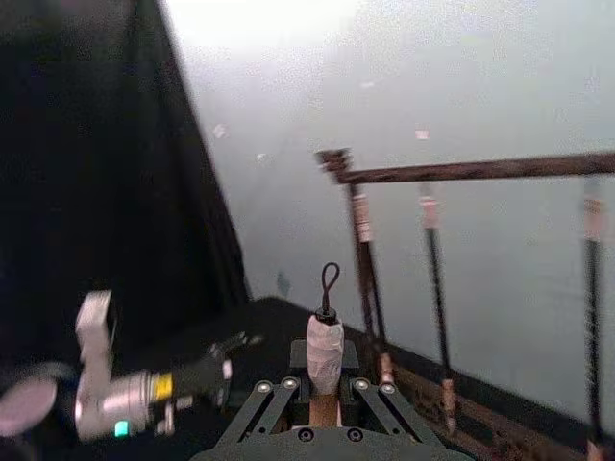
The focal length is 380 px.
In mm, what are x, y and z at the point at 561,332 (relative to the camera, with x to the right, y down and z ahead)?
(303, 121, 443)

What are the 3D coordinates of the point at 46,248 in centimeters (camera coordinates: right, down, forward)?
(-60.8, 4.1, 88.1)

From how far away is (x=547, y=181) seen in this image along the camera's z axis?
404 millimetres

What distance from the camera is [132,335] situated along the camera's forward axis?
100.7cm

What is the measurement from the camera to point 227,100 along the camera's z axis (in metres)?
0.899

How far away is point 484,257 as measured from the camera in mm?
493

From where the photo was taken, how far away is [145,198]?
3.303 ft

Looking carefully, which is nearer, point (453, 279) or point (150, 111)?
point (453, 279)

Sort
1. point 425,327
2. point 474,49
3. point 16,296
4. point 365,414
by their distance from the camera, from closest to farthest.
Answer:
point 365,414 < point 474,49 < point 425,327 < point 16,296

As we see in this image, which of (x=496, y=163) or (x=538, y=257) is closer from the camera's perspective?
(x=496, y=163)

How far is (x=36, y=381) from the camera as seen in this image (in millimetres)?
441

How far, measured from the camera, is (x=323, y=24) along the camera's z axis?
0.589 meters

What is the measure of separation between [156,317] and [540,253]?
0.940 meters

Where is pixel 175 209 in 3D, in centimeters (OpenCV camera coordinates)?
(-36.3, -5.9, 105.6)

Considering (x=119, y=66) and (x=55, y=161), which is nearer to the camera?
(x=55, y=161)

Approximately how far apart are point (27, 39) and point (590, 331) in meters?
1.119

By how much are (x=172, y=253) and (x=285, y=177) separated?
451 mm

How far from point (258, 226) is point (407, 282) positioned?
0.467 m

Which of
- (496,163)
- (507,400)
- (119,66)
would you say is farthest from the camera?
(119,66)

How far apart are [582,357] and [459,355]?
0.174 m

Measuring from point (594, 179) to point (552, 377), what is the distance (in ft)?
1.127

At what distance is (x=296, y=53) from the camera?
0.660 m

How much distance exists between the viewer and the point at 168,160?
3.402 feet
